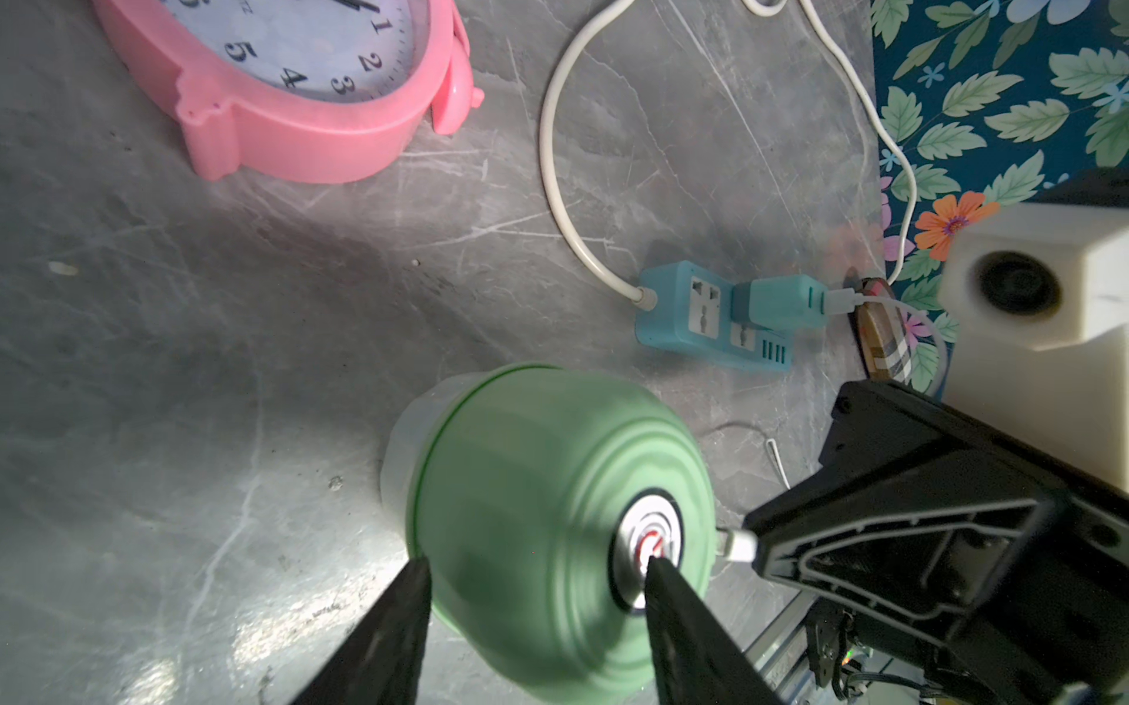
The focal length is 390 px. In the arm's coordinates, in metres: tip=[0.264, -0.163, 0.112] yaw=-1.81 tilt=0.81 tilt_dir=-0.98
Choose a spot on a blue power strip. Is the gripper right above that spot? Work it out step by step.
Blue power strip: pixel (691, 326)
Going straight down, the gripper lands at: (545, 577)
Offset right in the picture ≈ 0.162 m
Offset up in the picture ≈ 0.082 m
Picture right, in the arm's axes = (cos(yaw), sin(yaw)) = (cos(-1.81), sin(-1.81)) = (-0.237, -0.972)
Picture up, in the arm's axes = (-sin(yaw), cos(yaw)) = (0.972, -0.237)
Move = offset right · picture right + offset up · picture up = 0.162 · (-0.237, -0.972) + 0.082 · (0.972, -0.237) = (0.041, -0.177) m
Target = tip + move = (0.264, -0.163) + (0.041, -0.177) = (0.305, -0.340) m
Distance to move = √(0.041² + (-0.177)²) = 0.182 m
Lined up (within 0.02 m)? 0.182 ≥ 0.02, so no
